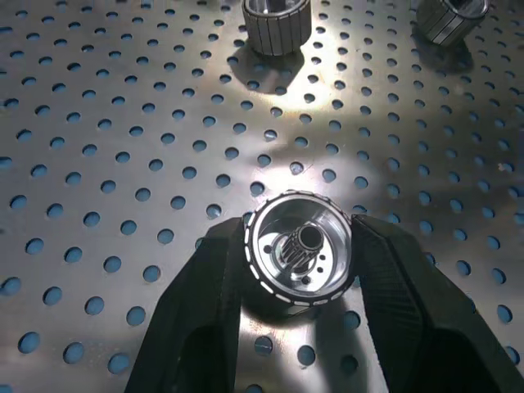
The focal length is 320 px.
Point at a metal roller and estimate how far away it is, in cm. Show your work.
Position in the image: (277, 24)
Edge pixels: (246, 27), (310, 27)
Span in pixels = 310 - 246 = 64 px
Physical span ≈ 3.4 cm
Distance = focal length · physical span / span in pixels = 320 · 3.4 / 64 = 17.0 cm
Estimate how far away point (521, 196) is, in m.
0.153
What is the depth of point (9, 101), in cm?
14.9
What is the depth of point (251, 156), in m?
0.146
